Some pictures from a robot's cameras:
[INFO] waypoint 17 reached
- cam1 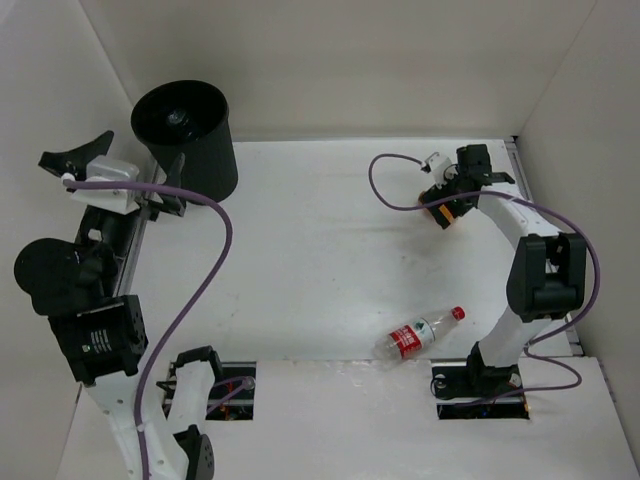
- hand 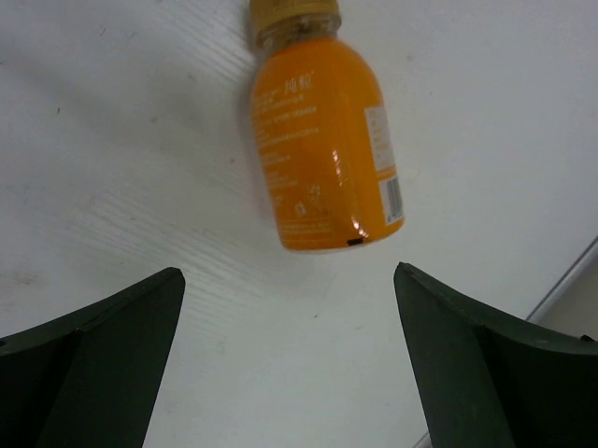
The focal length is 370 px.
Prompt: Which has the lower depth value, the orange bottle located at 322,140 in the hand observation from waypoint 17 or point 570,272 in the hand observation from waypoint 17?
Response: orange bottle located at 322,140 in the hand observation from waypoint 17

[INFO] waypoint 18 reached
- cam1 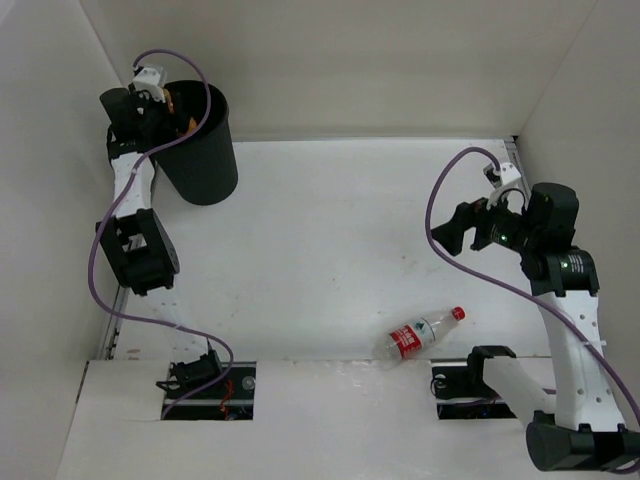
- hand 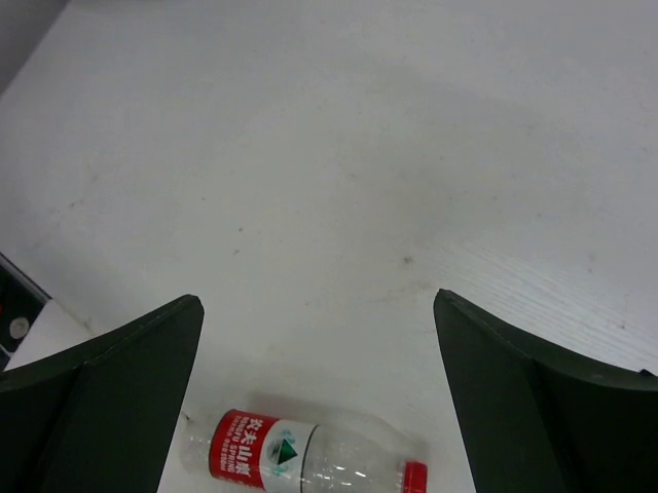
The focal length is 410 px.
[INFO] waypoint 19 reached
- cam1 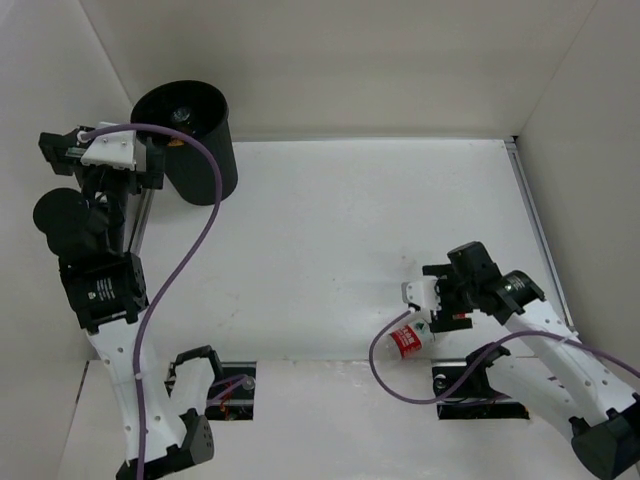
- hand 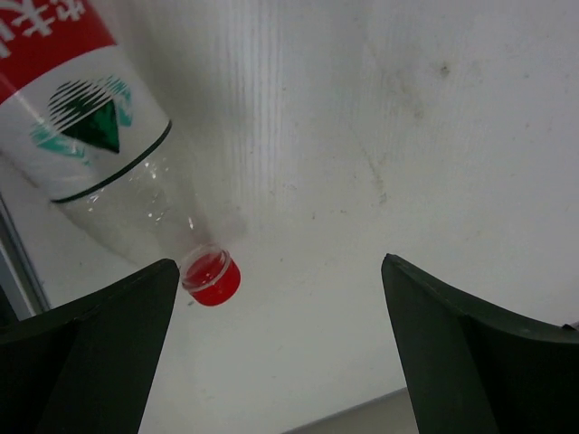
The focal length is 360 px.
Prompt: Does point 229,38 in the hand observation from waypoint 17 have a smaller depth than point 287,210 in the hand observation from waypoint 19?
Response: yep

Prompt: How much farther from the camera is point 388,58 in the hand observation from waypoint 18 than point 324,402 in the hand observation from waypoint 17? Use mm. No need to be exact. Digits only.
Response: 193

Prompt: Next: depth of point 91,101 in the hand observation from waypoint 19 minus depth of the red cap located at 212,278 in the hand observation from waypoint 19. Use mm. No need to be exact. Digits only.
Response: -76

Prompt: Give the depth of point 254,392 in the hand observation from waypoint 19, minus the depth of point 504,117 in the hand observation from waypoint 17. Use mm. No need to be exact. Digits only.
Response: 103

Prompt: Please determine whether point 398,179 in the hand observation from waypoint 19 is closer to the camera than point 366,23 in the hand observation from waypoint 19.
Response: nope

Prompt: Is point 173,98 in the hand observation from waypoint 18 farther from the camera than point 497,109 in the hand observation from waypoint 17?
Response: yep

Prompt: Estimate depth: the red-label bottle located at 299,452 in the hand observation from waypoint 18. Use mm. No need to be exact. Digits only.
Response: 349

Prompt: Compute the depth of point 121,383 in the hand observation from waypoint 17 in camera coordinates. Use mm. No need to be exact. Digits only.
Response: 100

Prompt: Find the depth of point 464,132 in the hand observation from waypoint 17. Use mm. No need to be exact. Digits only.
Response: 236

